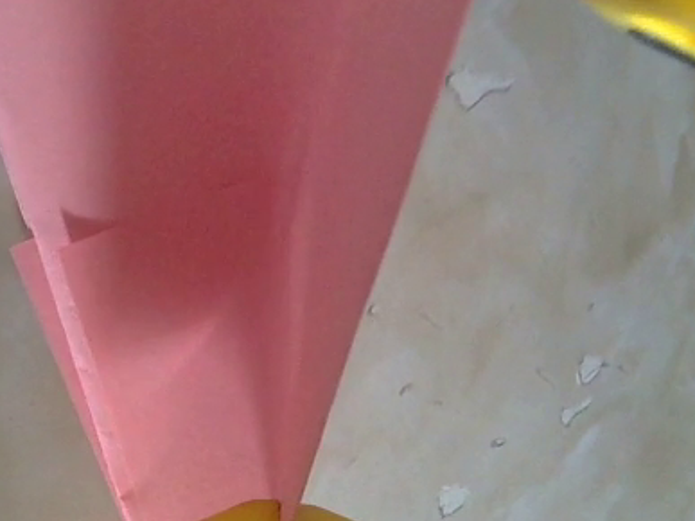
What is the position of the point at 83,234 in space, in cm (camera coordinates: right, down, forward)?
(-3.4, -0.3, 8.8)

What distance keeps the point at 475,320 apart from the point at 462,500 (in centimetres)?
3.6

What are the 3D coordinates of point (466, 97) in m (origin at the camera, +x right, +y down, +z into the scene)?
(0.021, -0.029, 0.130)

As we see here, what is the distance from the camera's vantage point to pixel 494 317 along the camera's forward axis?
0.465 feet

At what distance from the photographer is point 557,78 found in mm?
146

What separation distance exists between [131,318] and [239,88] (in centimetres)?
3.5

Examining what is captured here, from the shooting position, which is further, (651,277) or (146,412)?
(651,277)

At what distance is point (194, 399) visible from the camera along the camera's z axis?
0.10 meters

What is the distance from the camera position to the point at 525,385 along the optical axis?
5.93 inches

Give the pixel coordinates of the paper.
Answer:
[216, 115]

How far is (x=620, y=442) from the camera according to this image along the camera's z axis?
17.7cm

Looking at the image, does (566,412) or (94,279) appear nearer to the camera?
(94,279)

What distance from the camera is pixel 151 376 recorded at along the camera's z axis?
0.314ft

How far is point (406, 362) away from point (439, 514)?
0.03 meters

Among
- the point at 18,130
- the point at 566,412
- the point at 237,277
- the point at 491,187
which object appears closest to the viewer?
the point at 18,130

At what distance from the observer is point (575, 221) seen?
0.15 metres

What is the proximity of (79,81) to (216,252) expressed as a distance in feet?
0.10

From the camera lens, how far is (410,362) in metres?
0.13
